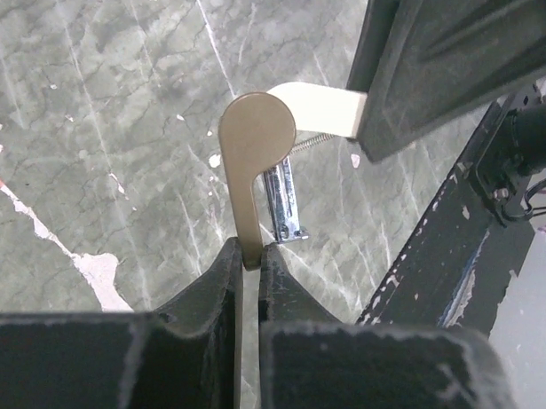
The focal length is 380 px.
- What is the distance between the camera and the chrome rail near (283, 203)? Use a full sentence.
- The chrome rail near (283, 203) lies at roughly 14.4cm from the camera.
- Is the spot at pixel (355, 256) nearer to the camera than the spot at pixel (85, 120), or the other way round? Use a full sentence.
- Out of the spot at pixel (85, 120) and the spot at pixel (355, 256), closest to the camera is the spot at pixel (85, 120).
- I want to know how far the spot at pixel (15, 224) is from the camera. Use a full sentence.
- The camera is separated from the spot at pixel (15, 224) by 15.3cm.
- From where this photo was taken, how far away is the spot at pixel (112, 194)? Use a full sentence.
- The spot at pixel (112, 194) lies at roughly 17.6cm from the camera.
